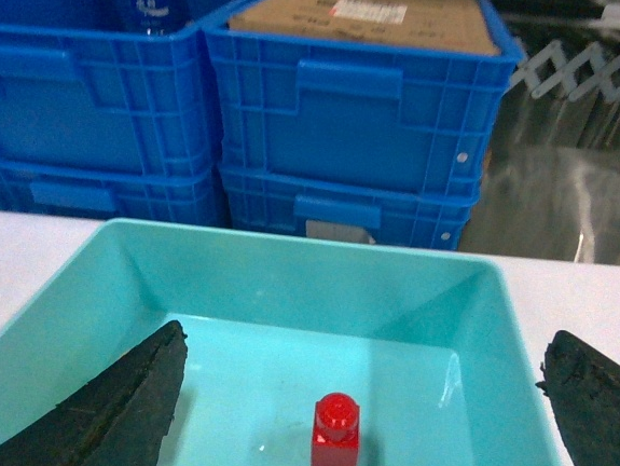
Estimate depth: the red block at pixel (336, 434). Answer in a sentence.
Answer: The estimated depth of the red block at pixel (336, 434) from the camera is 10.6 inches.
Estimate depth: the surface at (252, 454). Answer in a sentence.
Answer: The estimated depth of the surface at (252, 454) from the camera is 12.0 inches.
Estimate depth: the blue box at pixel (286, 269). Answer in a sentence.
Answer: The estimated depth of the blue box at pixel (286, 269) from the camera is 14.1 inches.
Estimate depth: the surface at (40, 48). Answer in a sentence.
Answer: The estimated depth of the surface at (40, 48) from the camera is 17.1 inches.
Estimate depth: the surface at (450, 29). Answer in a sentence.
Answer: The estimated depth of the surface at (450, 29) from the camera is 20.6 inches.
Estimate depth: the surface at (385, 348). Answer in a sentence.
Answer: The estimated depth of the surface at (385, 348) from the camera is 14.9 inches.
